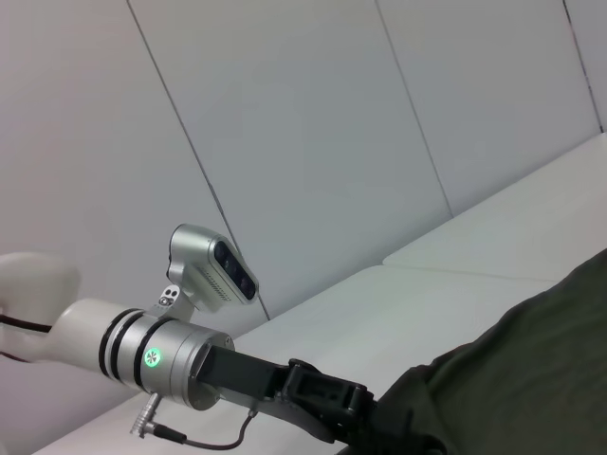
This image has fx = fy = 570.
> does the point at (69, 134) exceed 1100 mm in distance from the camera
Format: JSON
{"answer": false}
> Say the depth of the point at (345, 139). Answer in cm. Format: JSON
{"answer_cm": 96.7}
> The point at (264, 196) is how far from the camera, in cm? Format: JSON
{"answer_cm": 91.1}
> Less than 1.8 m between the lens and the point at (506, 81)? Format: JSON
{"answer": true}
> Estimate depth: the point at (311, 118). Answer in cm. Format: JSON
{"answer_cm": 94.0}
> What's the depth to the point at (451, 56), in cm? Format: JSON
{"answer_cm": 104.2}
